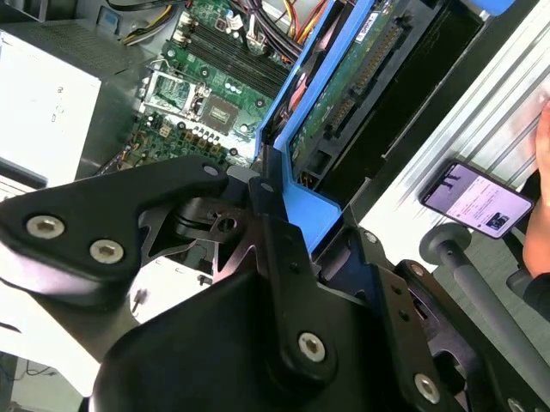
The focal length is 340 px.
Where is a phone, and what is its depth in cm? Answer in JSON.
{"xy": [465, 195], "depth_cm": 49.3}
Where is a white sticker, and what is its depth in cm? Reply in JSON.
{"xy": [367, 26], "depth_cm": 12.6}
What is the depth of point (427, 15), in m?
0.110
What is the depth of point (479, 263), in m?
1.565
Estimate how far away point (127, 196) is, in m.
0.082
